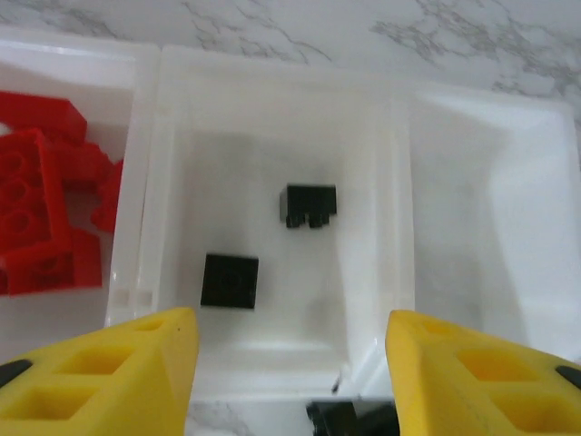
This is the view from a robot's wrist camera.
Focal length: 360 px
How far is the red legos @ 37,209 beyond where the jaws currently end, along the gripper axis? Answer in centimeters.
7.9 cm
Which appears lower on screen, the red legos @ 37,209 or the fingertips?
the fingertips
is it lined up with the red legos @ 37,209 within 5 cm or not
no
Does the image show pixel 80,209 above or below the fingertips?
above
